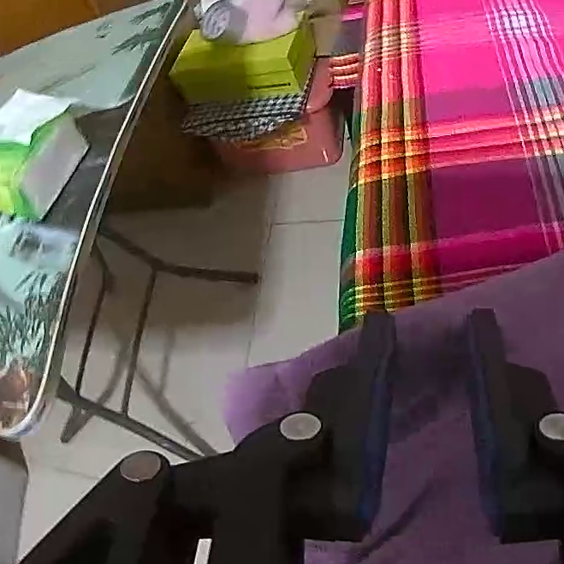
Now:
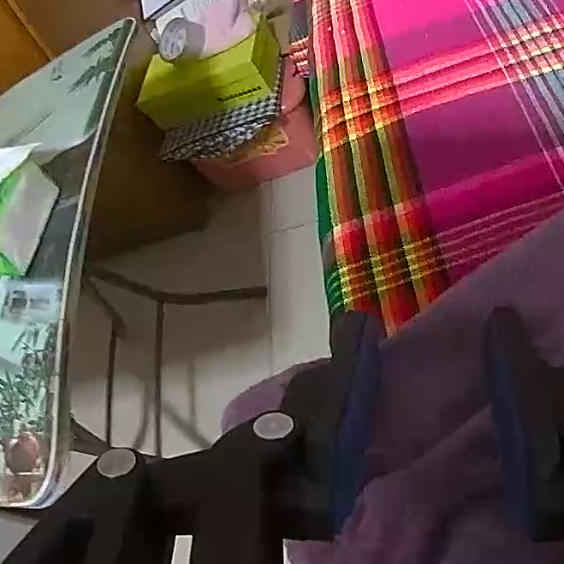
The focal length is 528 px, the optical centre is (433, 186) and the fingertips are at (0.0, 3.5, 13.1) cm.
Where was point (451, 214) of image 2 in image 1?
[456, 261]
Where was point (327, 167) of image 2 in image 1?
[359, 197]
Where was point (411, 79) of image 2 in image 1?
[443, 134]
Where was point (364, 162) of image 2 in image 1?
[391, 200]
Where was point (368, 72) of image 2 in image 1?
[407, 120]
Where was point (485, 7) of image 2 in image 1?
[519, 82]
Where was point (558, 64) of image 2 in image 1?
out of view
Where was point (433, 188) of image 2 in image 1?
[445, 236]
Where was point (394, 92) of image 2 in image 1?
[427, 143]
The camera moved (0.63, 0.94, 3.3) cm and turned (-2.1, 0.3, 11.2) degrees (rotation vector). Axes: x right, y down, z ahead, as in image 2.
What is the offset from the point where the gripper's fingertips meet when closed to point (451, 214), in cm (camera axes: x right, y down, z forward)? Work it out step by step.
Same point in image 1: (456, 261)
Lens distortion: small
With the camera's turn undone = (456, 261) rotated by (2.1, -0.3, -11.2) degrees = (465, 236)
Disparity in y = 236 - 214 = 22 px
Pixels from centre = 236 - 186 = 50 px
Depth = (focal length · move down - pixels from centre · move ahead) / disparity = (528 · 0.94 - 50 · 3.3) / 22 = (496.32 - 165) / 22 = 331.32 / 22 = 15.1 cm
Right of the camera = (x - centre x) · depth / focal length = (451 - 433) · 15.1 / 528 = 0.5 cm
Down from the camera = (y - centre y) · depth / focal length = (214 - 186) · 15.1 / 528 = 0.8 cm
Offset = (right, down, depth) - fingertips = (0.5, 0.8, 15.1) - (0.0, 3.5, 13.1) = (0.5, -2.7, 2.0) cm
Would closing now pinch that exact spot? no
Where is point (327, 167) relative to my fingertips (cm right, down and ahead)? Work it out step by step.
Same point in image 1: (359, 197)
Lens distortion: small
With the camera's turn undone = (359, 197) rotated by (2.1, -0.3, -11.2) degrees = (358, 192)
Disparity in x = 358 - 327 = 31 px
Pixels from centre = 358 - 433 = -75 px
Depth = (focal length · move right - pixels from centre · move ahead) / disparity = (528 · 0.63 - (-75) · 3.3) / 31 = (332.64 - (-247.5)) / 31 = 580.14 / 31 = 18.7 cm
Right of the camera = (x - centre x) · depth / focal length = (327 - 433) · 18.7 / 528 = -3.8 cm
Down from the camera = (y - centre y) · depth / focal length = (167 - 186) · 18.7 / 528 = -0.7 cm
Offset = (right, down, depth) - fingertips = (-3.8, -0.7, 18.7) - (0.0, 3.5, 13.1) = (-3.8, -4.2, 5.6) cm
Would closing now pinch that exact spot? no
